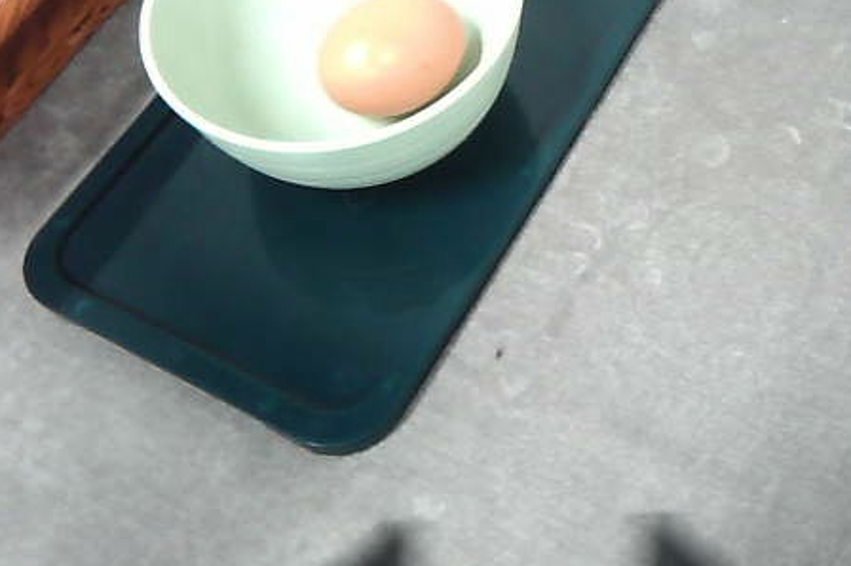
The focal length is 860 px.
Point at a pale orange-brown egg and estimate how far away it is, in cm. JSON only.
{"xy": [392, 52], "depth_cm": 30.9}
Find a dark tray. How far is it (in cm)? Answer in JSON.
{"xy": [308, 304], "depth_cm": 31.2}
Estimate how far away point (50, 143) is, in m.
0.36
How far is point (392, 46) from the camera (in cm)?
31.0
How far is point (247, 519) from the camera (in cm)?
28.5
